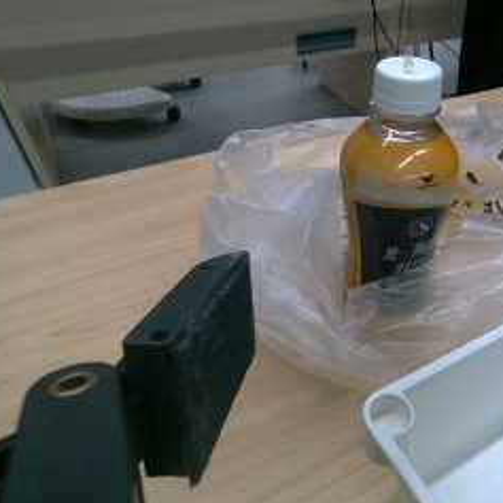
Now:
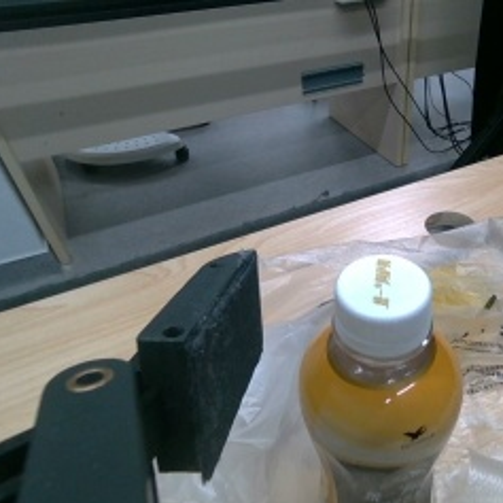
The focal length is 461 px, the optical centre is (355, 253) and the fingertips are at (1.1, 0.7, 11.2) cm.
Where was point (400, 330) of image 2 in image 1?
[422, 89]
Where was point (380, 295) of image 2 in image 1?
[408, 69]
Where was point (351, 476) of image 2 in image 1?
[375, 220]
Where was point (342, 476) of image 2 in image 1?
[367, 223]
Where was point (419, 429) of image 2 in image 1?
[430, 175]
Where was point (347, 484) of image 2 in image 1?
[370, 231]
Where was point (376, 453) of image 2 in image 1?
[399, 193]
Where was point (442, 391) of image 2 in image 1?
[447, 153]
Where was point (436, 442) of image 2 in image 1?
[442, 193]
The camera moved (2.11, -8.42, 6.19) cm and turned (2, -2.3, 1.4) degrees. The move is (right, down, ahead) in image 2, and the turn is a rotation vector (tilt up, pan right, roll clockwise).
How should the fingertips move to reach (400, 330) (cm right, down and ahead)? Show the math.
Match in image 1: (422, 89)
Lens distortion: small
With the camera's turn undone = (422, 89) rotated by (-2, 2.3, -1.4) degrees = (436, 104)
Parallax in y = 104 − 330 = -226 px
Pixels from centre = 104 − 253 = -149 px
Depth = (focal length × move down − pixels from centre × move ahead) / parallax = (461 × (-8.42) − (-149) × 6.19) / (-226) = (-3881.62 − (-922.31)) / (-226) = -2959.31 / (-226) = 13.1 cm
Right of the camera = (x − centre x) × depth / focal length = (400 − 355) × 13.1 / 461 = 1.3 cm
Down from the camera = (y − centre y) × depth / focal length = (330 − 253) × 13.1 / 461 = 2.2 cm
From the fingertips = (right, down, depth) − fingertips = (1.3, 2.2, 13.1) − (1.1, 0.7, 11.2) = (0.2, 1.5, 1.9) cm
Between the fingers? no
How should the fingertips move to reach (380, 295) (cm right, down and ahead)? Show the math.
Match in image 1: (408, 69)
Lens distortion: small
With the camera's turn undone = (408, 69) rotated by (-2, 2.3, -1.4) degrees = (422, 85)
Parallax in y = 85 − 295 = -210 px
Pixels from centre = 85 − 253 = -168 px
Depth = (focal length × move down − pixels from centre × move ahead) / parallax = (461 × (-8.42) − (-168) × 6.19) / (-210) = (-3881.62 − (-1039.92)) / (-210) = -2841.7 / (-210) = 13.5 cm
Right of the camera = (x − centre x) × depth / focal length = (380 − 355) × 13.5 / 461 = 0.7 cm
Down from the camera = (y − centre y) × depth / focal length = (295 − 253) × 13.5 / 461 = 1.2 cm
From the fingertips = (right, down, depth) − fingertips = (0.7, 1.2, 13.5) − (1.1, 0.7, 11.2) = (-0.4, 0.5, 2.3) cm
Between the fingers? no
